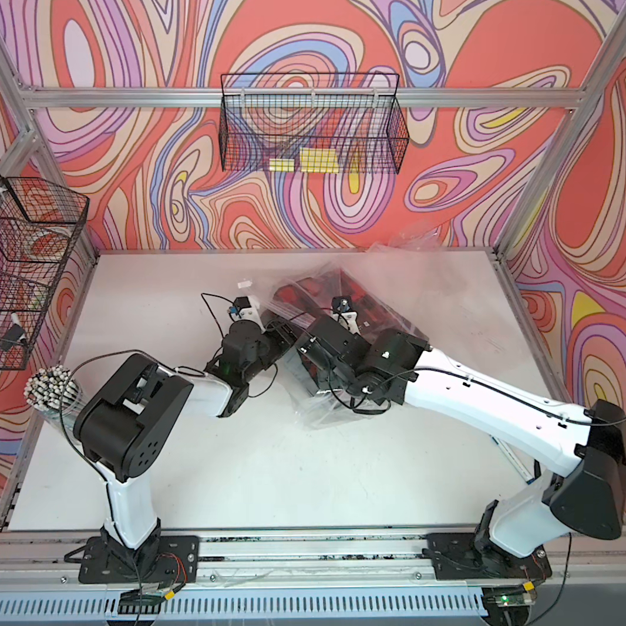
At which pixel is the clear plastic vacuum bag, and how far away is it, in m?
(346, 337), 0.578 m
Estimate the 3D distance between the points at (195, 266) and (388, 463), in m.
0.738
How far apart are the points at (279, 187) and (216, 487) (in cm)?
73.5
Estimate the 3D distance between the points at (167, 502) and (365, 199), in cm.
85.7
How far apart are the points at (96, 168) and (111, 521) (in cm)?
81.1
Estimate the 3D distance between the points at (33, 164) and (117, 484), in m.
0.797
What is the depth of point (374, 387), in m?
0.514
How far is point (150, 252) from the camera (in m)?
1.271
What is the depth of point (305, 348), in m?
0.592
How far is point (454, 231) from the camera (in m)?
1.232
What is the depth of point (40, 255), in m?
0.824
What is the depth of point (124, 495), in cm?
54.7
